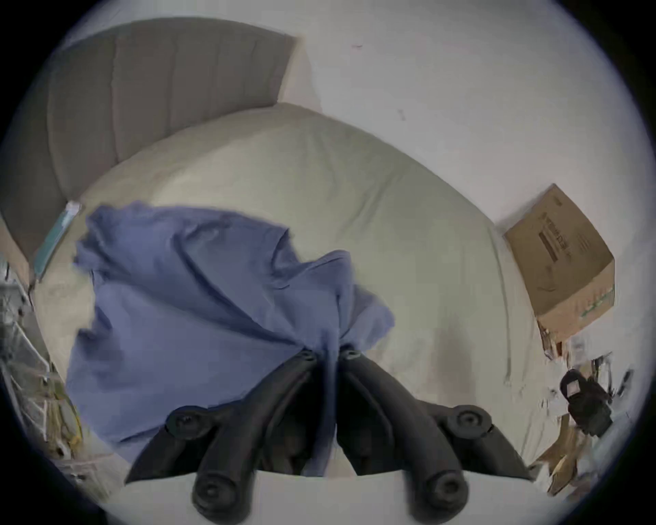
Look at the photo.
Question: which of pixel x=399, y=359 and pixel x=303, y=170 does the camera see from farther away
Format: JSON
Answer: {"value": "pixel x=303, y=170"}

Question: Say how much deeper pixel x=201, y=120 sits than pixel x=330, y=228. Report lengths in mm. No need to be exact. Format: JSON
Answer: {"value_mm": 98}

Question: Which of pixel x=231, y=315 and pixel x=221, y=168 is the camera farther from? Format: JSON
Answer: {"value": "pixel x=221, y=168"}

Question: Is the gap between the camera and pixel x=165, y=235 smaller than 300 millimeters? Format: JSON
Answer: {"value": true}

Question: How distant is pixel x=330, y=228 from pixel x=303, y=170 (mm)? No need to be exact. Format: JSON
Answer: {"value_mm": 166}

